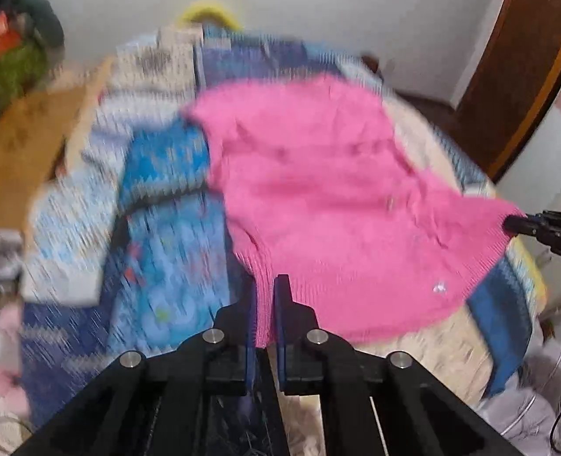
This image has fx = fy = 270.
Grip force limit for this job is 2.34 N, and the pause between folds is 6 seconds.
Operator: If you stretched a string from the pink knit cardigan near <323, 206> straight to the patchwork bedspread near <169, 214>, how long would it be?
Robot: 15.3 centimeters
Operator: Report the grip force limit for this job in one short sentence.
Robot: The grip force limit is 2.34 N.
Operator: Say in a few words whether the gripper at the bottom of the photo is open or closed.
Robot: Nearly fully closed
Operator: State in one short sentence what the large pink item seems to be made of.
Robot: It seems to be made of soft fabric.
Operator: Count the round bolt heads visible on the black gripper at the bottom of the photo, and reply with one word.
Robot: Four
